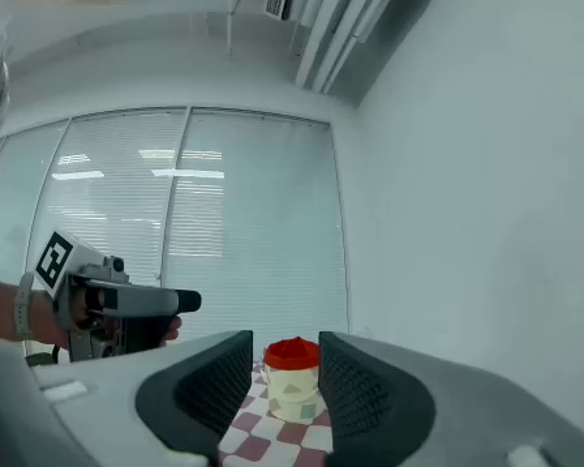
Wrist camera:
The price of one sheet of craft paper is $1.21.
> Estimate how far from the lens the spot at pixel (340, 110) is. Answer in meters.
1.55
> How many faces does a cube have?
Six faces
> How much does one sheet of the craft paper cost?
$1.21
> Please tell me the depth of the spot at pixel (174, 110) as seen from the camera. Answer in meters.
1.22
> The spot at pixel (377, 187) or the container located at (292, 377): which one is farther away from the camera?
spot at pixel (377, 187)
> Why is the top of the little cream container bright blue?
It isn't blue; the top is red.
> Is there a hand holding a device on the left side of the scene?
Yes, there is.
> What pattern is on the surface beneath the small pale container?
It has a checkered pattern of dark reddish and white squares.
